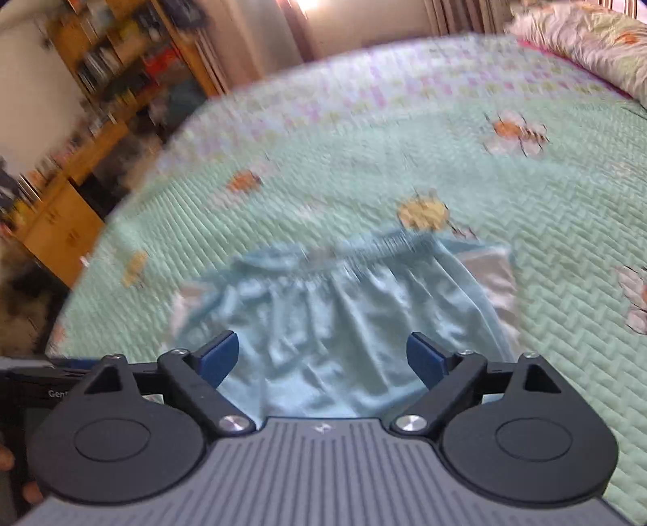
[request] Determine whether pixel (548, 335) or pixel (265, 12) is closer to the camera. Reply in plain English.
[reply] Of pixel (265, 12) and pixel (548, 335), the one nearer the lens is pixel (548, 335).
[request] Compare pixel (273, 295) with pixel (331, 52): which one is closer to the camera? Reply in plain English.
[reply] In this photo, of pixel (273, 295) and pixel (331, 52), the one closer to the camera is pixel (273, 295).
[request] how far apart pixel (120, 53) and pixel (273, 295)
(Unit: centimeters) Round it. Reply in plain English.
[reply] As the crow flies, pixel (120, 53) to pixel (273, 295) is 223 centimeters.
